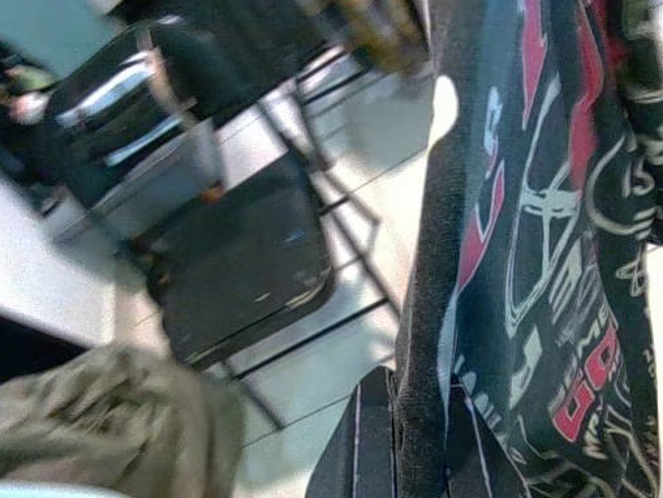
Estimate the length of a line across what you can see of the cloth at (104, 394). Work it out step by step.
Physical size ≈ 26.1 cm
Edge pixels: (79, 483), (118, 346)
Size in pixels = √((118 − 79)² + (483 − 346)²) = 142 px
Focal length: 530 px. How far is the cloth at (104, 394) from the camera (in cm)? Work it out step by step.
Depth = focal length × physical size / size in pixels = 530 × 26.1 / 142 = 97.4 cm
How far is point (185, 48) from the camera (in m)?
0.874
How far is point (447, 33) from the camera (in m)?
0.076
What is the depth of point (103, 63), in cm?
87.0
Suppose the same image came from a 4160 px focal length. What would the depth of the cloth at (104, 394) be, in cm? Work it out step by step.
Depth = focal length × physical size / size in pixels = 4160 × 26.1 / 142 = 764.6 cm
